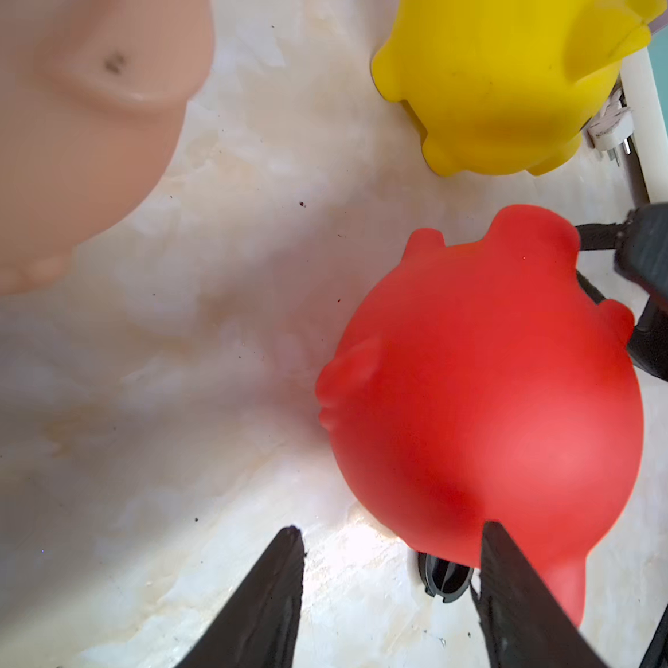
A gripper starting at the camera moves straight at a fixed speed. Which of the red piggy bank or the yellow pig takes less time to reach? -> the red piggy bank
Which way, right or left, is the wrong direction to pan the camera to centre the red piggy bank? -> left
Suppose a toy car drives from the yellow pig straight to the photo's left side. Does it have to cross the middle of the photo? -> yes
